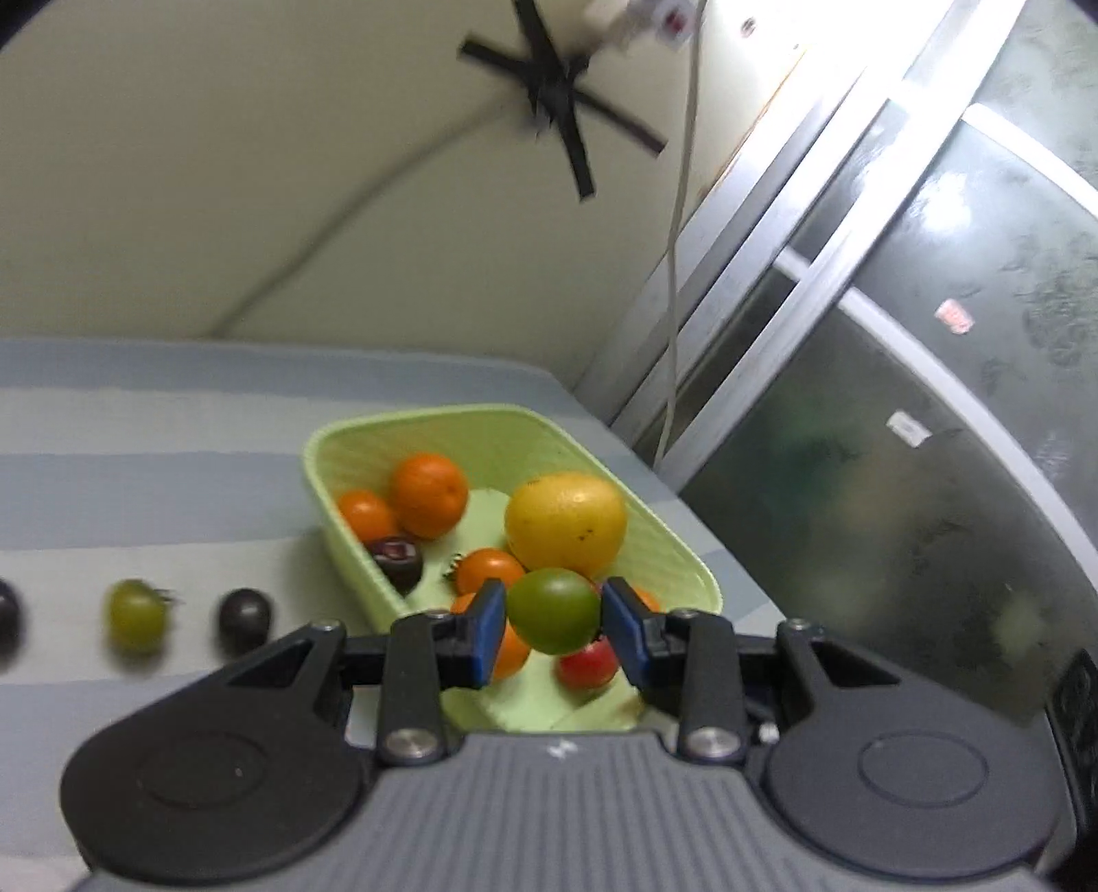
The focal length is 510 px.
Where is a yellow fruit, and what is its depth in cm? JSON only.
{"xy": [565, 524], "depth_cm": 24.3}
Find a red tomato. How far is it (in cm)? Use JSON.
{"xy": [587, 665], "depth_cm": 21.2}
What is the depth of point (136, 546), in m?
0.155
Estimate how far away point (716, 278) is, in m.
0.556
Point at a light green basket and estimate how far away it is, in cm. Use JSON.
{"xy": [357, 439], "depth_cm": 22.2}
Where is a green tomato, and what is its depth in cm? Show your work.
Pixel: (554, 610)
Opposite edges: (553, 568), (553, 656)
Apparent size = 656 - 568 = 88 px
Actual size: about 2.5 cm
Depth = focal length * actual size / apparent size = 510 * 2.5 / 88 = 14.5 cm
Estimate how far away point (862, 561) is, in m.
0.429
